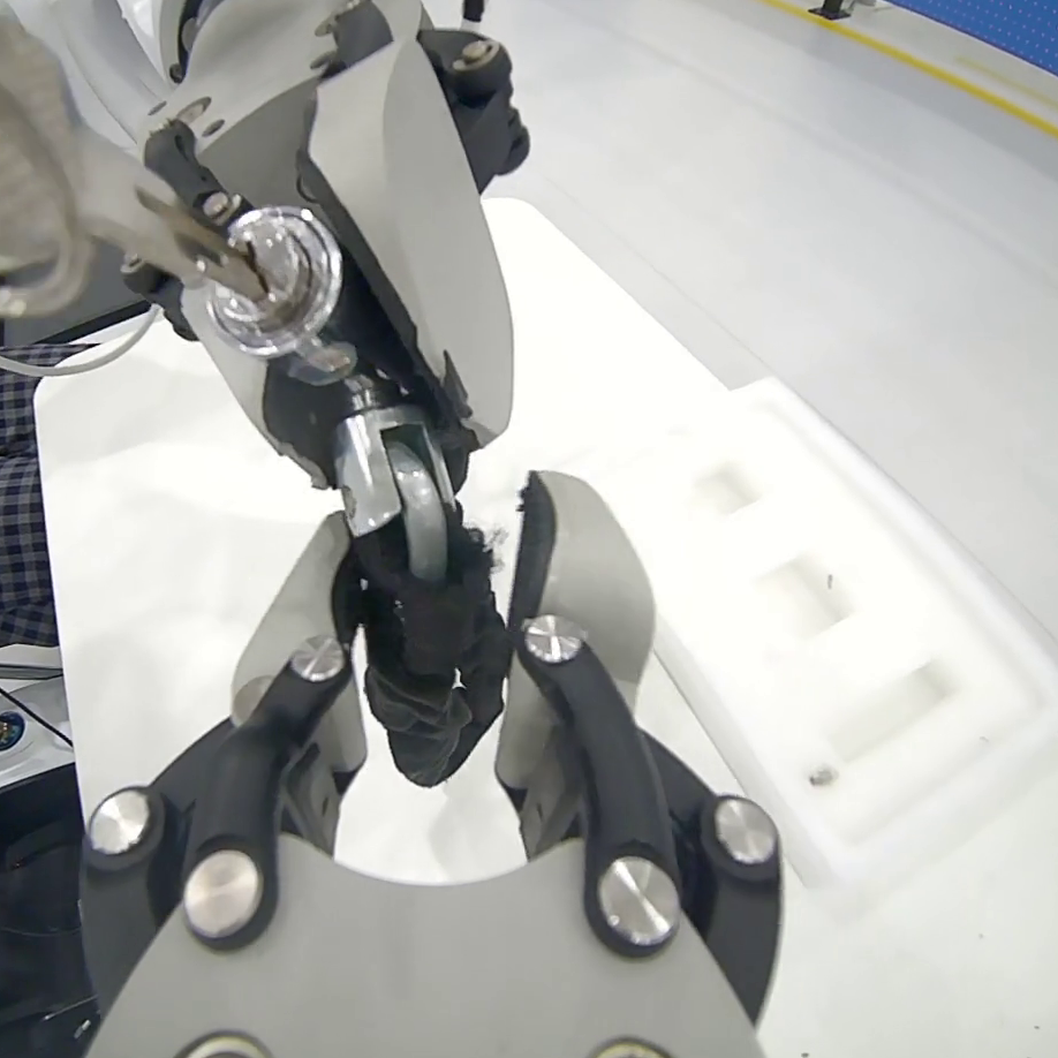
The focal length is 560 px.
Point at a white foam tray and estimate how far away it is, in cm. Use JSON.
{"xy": [861, 680], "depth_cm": 33.3}
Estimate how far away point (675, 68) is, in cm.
198.6
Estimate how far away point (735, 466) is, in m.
0.42
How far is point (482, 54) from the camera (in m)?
0.10
